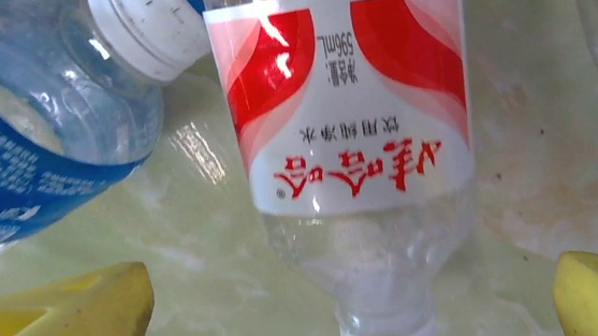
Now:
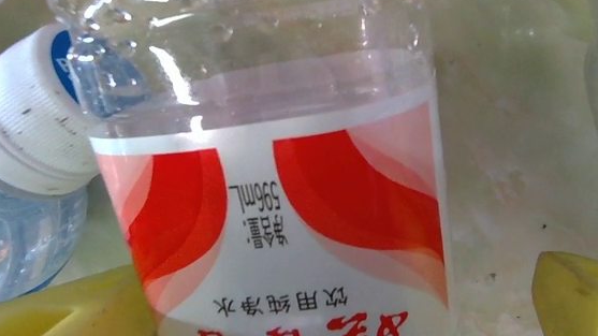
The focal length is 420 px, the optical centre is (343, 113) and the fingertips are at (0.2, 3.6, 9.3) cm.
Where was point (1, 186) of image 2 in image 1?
[124, 66]
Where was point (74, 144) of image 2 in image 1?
[181, 31]
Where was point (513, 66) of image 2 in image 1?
out of view
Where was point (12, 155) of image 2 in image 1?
[136, 38]
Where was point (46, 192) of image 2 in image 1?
[153, 75]
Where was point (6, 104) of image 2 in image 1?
out of view
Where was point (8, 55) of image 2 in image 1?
out of view
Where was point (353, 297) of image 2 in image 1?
[403, 126]
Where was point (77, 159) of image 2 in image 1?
[181, 46]
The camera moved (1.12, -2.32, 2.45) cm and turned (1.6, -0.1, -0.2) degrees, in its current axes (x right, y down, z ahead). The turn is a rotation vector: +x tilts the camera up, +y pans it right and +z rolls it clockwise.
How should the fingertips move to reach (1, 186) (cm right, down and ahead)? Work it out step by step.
Match in image 1: (124, 66)
Lens distortion: small
Corrected for the turn = (124, 66) rotated by (-1.6, 0.1, 0.2) degrees = (126, 77)
Parallax in x = 126 - 1 = 125 px
Pixels from centre = 126 - 343 = -217 px
Depth = (focal length * move right - pixels from centre * move ahead) / parallax = (420 * 1.12 - (-217) * 2.45) / 125 = (470.4 - (-531.65)) / 125 = 1002.05 / 125 = 8.0 cm
Right of the camera = (x - centre x) * depth / focal length = (1 - 343) * 8.0 / 420 = -6.5 cm
Down from the camera = (y - centre y) * depth / focal length = (186 - 113) * 8.0 / 420 = 1.4 cm
From the fingertips = (right, down, depth) - fingertips = (-6.5, 1.4, 8.0) - (0.2, 3.6, 9.3) = (-6.7, -2.2, -1.3) cm
Is that point where the fingertips would close? no
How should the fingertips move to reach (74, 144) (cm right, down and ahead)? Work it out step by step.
Match in image 1: (181, 31)
Lens distortion: small
Corrected for the turn = (181, 31) rotated by (-1.6, 0.1, 0.2) degrees = (183, 43)
Parallax in x = 183 - 74 = 109 px
Pixels from centre = 183 - 343 = -160 px
Depth = (focal length * move right - pixels from centre * move ahead) / parallax = (420 * 1.12 - (-160) * 2.45) / 109 = (470.4 - (-392)) / 109 = 862.4 / 109 = 7.9 cm
Right of the camera = (x - centre x) * depth / focal length = (74 - 343) * 7.9 / 420 = -5.1 cm
Down from the camera = (y - centre y) * depth / focal length = (144 - 113) * 7.9 / 420 = 0.6 cm
From the fingertips = (right, down, depth) - fingertips = (-5.1, 0.6, 7.9) - (0.2, 3.6, 9.3) = (-5.3, -3.0, -1.4) cm
Is that point where the fingertips would close? no
